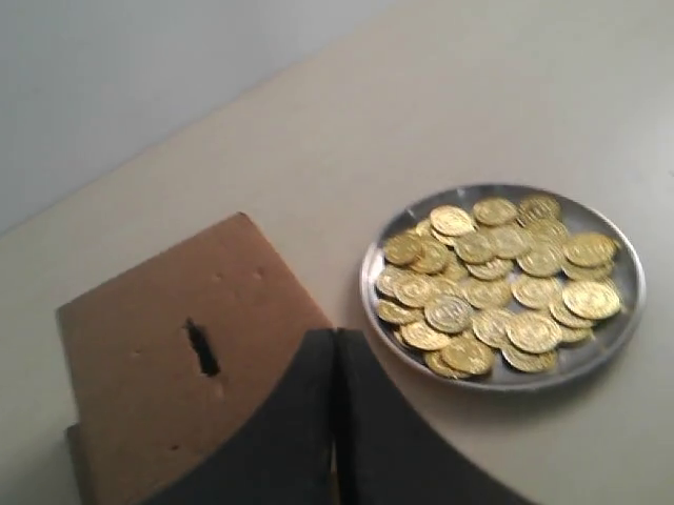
Estimate depth: the box seen at column 170, row 346.
Answer:
0.29 meters
Any idea how far pixel column 655, row 419 is from the box seen at column 170, row 346?
Answer:
0.29 meters
Please tell me whether the plate seen at column 495, row 378 or pixel column 414, row 71 is farther from the camera.
Answer:
pixel column 414, row 71
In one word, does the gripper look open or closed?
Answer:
Closed
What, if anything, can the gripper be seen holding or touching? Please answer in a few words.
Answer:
Nothing that can be seen
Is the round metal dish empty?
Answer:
No, it has many gold-coloured coins in it.
